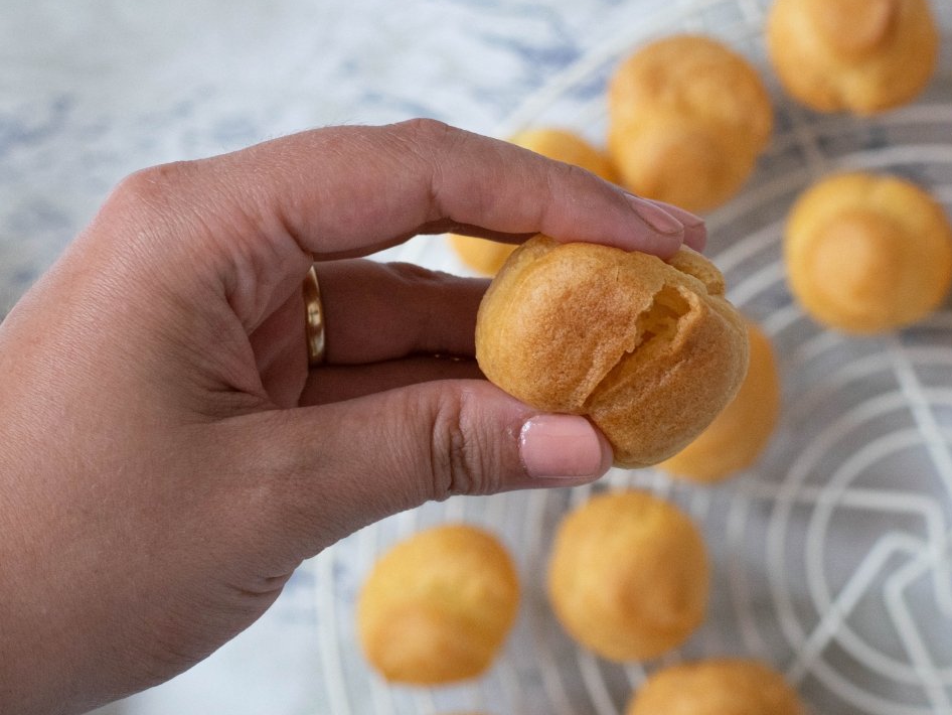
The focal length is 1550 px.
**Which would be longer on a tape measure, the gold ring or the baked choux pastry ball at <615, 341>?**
the baked choux pastry ball

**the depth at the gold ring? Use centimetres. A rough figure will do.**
roughly 29cm

